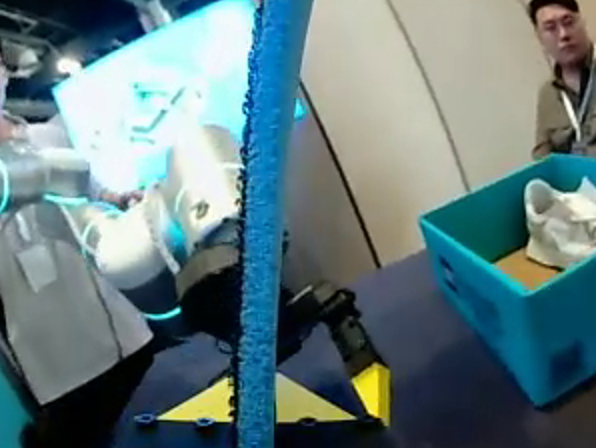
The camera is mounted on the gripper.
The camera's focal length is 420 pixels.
Which is closer to the camera if you compare the point at (315, 271) and the point at (135, 91)?
point at (135, 91)

distance the point at (149, 63) and the point at (453, 393)
[meters] Number only.
1.78

Which is farther out, the point at (149, 63) or the point at (453, 393)?
point at (149, 63)

Where along the depth axis is the point at (491, 15), counting from the camera (meters)? Number only.
1.94

Tell me the distance between the camera and the point at (443, 125). [meters] Number only.
2.09

What is the distance between the camera and the point at (383, 107) (meters)? Number only.
1.99

Judging from the image, how far is the point at (443, 125) from the point at (315, 271) (meters)? Number only.
1.02

